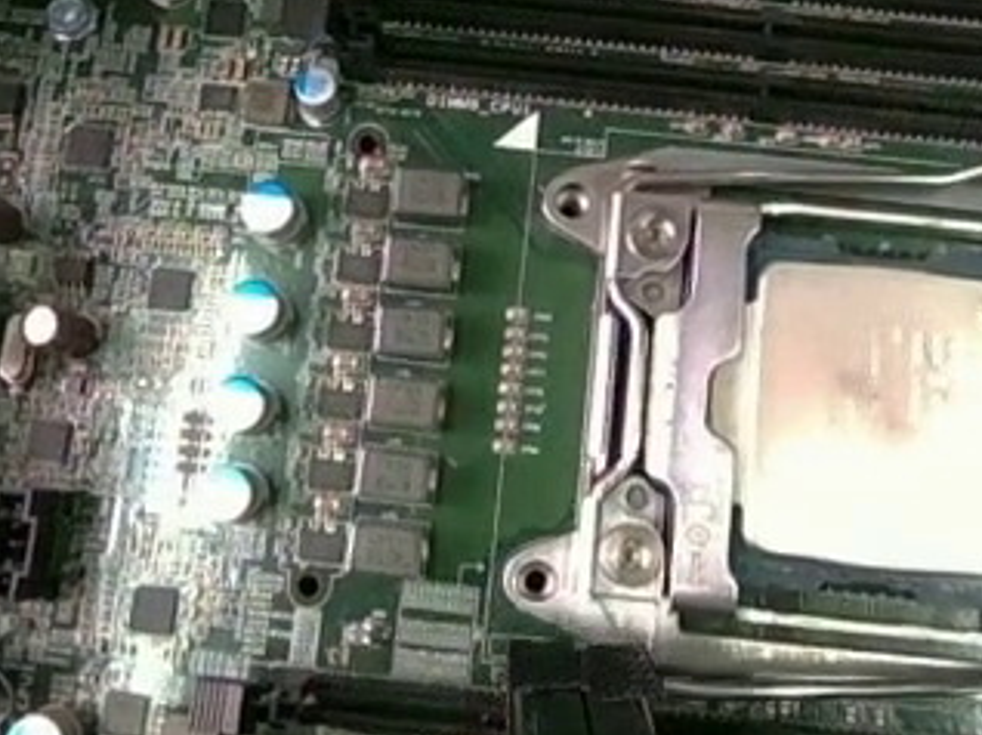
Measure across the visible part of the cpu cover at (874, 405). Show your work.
Real span ≈ 7.6 cm
Endpoints: (862, 696), (885, 165)
Apparent span = √((885 - 862)² + (696 - 165)²) = 531 px
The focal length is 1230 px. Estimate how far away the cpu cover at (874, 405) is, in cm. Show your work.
Depth = focal length · real span / apparent span = 1230 · 7.6 / 531 = 17.6 cm
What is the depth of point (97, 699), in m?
0.171
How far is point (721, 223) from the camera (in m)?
0.179
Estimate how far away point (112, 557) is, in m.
0.175
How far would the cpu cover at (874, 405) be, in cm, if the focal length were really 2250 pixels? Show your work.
Depth = focal length · real span / apparent span = 2250 · 7.6 / 531 = 32.2 cm
